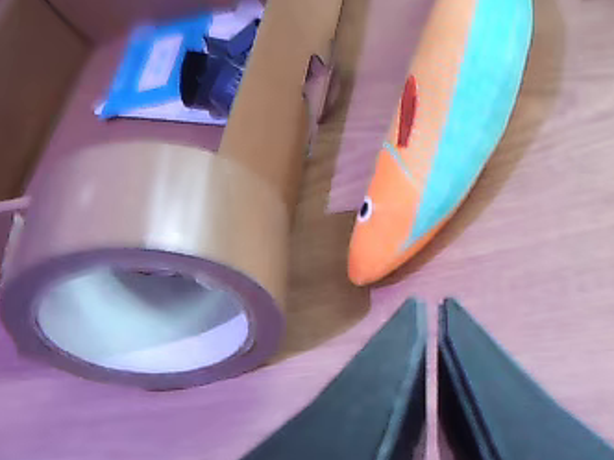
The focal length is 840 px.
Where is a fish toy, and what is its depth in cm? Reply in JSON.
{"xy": [442, 96], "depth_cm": 35.3}
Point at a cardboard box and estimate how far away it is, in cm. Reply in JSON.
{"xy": [285, 54], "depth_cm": 42.8}
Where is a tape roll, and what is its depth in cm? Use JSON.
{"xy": [148, 265], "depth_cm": 30.3}
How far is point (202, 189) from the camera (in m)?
0.319
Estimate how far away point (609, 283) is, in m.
0.328
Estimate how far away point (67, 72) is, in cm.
56.0
